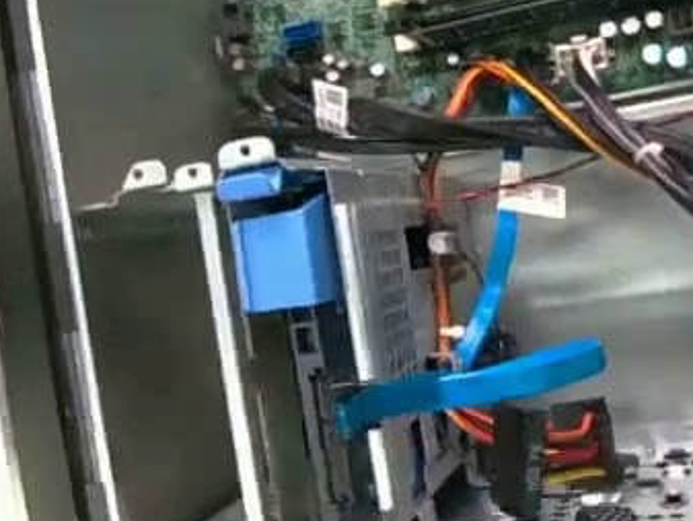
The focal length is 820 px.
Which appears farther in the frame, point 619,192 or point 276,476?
point 619,192

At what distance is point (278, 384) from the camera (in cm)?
23.9

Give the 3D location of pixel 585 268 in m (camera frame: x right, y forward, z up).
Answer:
(0.106, 0.354, -0.004)

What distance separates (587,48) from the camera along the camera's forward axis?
1.044 ft

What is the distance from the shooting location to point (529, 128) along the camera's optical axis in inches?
11.52

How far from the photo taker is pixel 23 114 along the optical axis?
24.4cm

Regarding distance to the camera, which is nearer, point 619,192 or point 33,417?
point 33,417

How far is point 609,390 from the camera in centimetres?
35.4

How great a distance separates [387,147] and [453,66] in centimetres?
6.2

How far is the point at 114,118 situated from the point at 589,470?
211 millimetres

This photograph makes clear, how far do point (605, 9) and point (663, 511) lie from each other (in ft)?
0.631

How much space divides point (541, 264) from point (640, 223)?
0.154 feet

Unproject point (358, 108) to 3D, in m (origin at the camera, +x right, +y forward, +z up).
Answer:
(0.005, 0.298, 0.056)

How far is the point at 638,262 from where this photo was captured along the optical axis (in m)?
0.345

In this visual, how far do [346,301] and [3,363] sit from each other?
0.100m

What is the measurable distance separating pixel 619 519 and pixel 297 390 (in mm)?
117

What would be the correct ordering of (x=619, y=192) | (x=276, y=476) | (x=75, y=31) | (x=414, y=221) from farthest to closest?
(x=619, y=192) > (x=414, y=221) > (x=75, y=31) > (x=276, y=476)

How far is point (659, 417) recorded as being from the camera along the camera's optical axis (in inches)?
13.69

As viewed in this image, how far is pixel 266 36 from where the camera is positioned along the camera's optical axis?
37.7 cm

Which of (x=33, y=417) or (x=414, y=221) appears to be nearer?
(x=33, y=417)

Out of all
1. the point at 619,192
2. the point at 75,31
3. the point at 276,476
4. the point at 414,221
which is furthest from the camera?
the point at 619,192

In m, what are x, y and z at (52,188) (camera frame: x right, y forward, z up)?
(-0.085, 0.247, 0.021)

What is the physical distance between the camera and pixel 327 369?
24.0 centimetres
